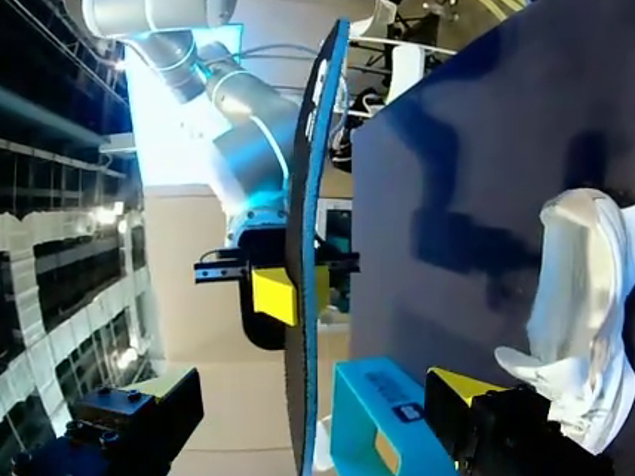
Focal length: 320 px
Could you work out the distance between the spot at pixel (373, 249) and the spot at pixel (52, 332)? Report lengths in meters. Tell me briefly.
Best guess: 6.14 meters.
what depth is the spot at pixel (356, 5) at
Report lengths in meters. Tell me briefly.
Close to 1.99 meters.
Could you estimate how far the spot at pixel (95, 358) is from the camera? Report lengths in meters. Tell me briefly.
5.24 meters.
